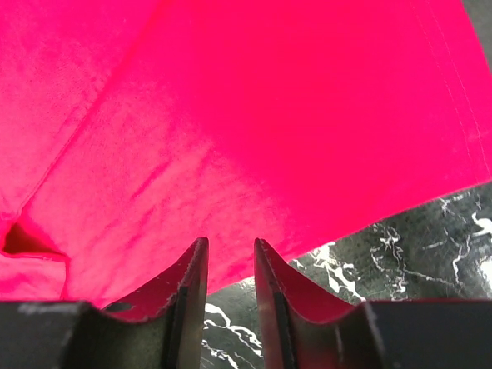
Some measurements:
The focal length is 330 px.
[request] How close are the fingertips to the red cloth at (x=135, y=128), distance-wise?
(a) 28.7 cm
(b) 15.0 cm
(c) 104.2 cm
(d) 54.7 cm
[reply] b
